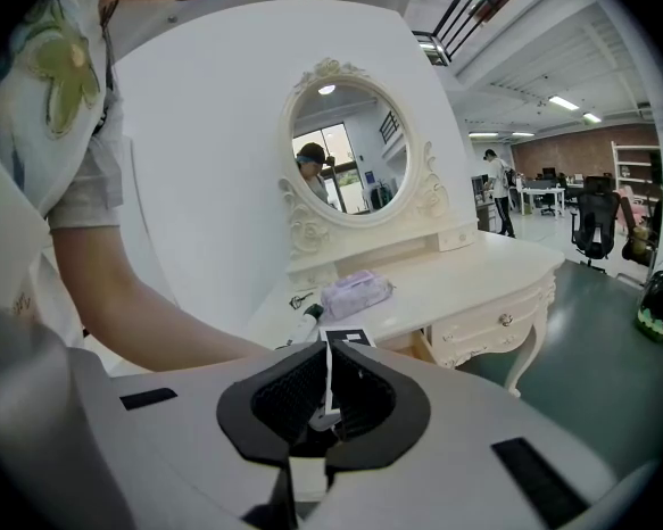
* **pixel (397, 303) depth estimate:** 387 mm.
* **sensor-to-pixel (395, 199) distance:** 621 mm.
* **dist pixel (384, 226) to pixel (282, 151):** 489 mm.
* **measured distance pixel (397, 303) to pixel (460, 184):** 614 mm.
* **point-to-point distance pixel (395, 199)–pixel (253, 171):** 579 mm.
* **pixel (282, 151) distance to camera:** 561 mm.
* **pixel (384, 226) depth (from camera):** 643 mm.
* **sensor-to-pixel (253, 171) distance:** 599 mm.
